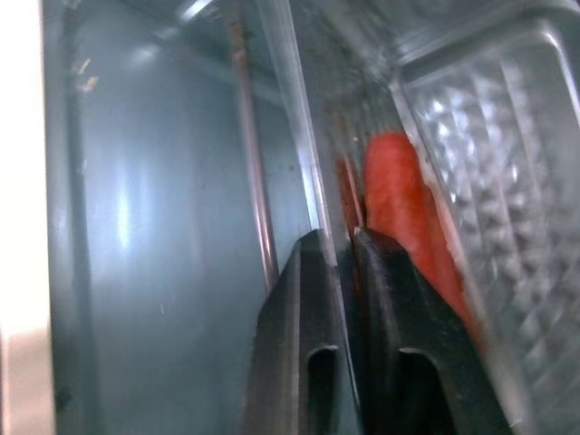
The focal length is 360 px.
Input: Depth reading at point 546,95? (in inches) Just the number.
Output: 7.2
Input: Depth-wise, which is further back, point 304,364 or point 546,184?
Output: point 546,184
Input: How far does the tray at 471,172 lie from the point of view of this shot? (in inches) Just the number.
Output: 7.8
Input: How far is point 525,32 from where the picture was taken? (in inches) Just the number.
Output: 7.4
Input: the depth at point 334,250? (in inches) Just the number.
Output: 3.4
